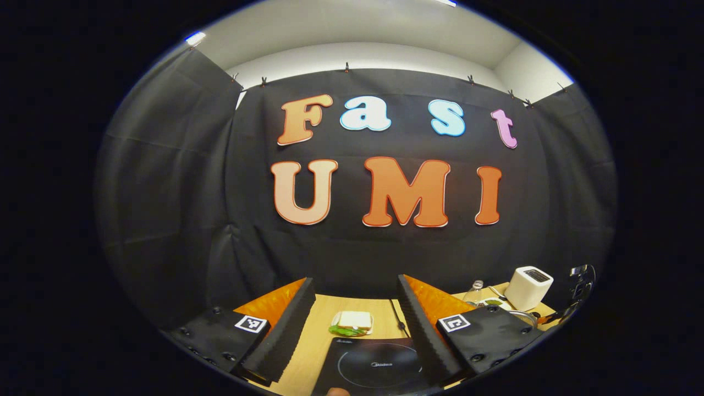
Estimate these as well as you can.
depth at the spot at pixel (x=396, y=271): 0.702 meters.
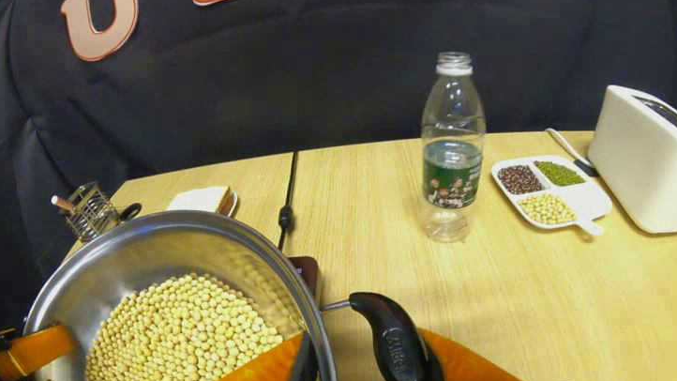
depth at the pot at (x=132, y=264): 0.207 meters.
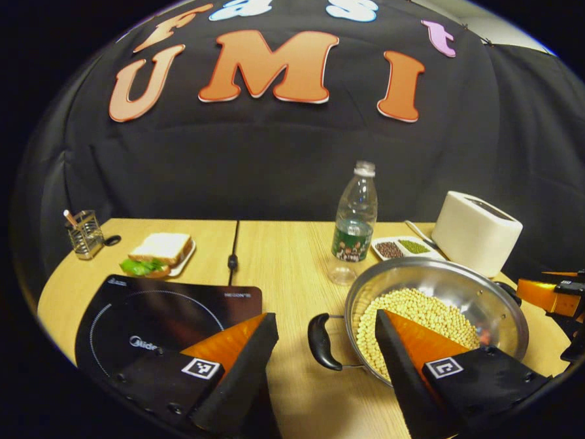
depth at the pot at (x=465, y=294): 0.243 meters.
